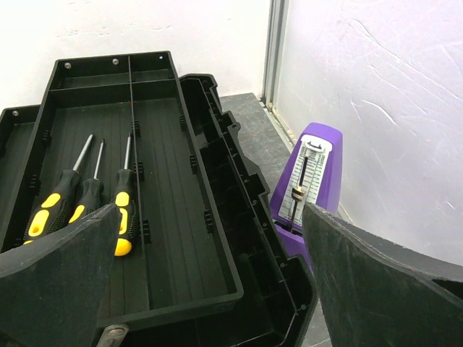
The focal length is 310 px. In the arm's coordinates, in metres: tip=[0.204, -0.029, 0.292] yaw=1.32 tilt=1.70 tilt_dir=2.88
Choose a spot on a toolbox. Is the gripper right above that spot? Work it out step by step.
Toolbox: pixel (206, 280)
Going straight down, the gripper lands at: (216, 297)
Error right in the image ≈ -0.007 m
Error up in the image ≈ 0.013 m
Image right, in the arm's axes = (cos(yaw), sin(yaw)) = (cos(1.32), sin(1.32)) = (0.248, 0.969)
Image up, in the arm's axes = (-sin(yaw), cos(yaw)) = (-0.969, 0.248)
Move = error right × image right + error up × image up = -0.007 × (0.248, 0.969) + 0.013 × (-0.969, 0.248) = (-0.014, -0.004) m
New position = tip + move = (0.204, -0.029) + (-0.014, -0.004) = (0.190, -0.033) m
Length of the move = √((-0.014)² + (-0.004)²) = 0.015 m
Lined up (within 0.02 m)? 0.015 < 0.02, so yes
